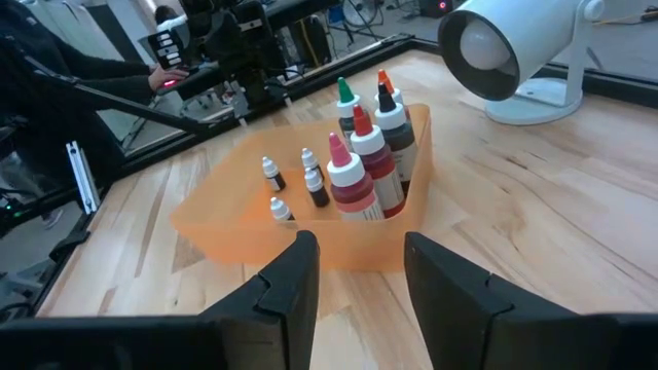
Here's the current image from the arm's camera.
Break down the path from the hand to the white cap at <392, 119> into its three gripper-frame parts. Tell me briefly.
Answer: 4.5 centimeters right, 0.6 centimeters up and 20.9 centimeters forward.
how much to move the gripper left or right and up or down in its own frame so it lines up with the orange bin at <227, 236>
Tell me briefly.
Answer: The gripper should go 10.9 centimeters left and 10.2 centimeters down.
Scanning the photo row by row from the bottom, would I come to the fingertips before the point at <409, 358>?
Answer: No.
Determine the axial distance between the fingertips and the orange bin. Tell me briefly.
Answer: Roughly 18.7 centimeters.
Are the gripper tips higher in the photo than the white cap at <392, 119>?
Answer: No.
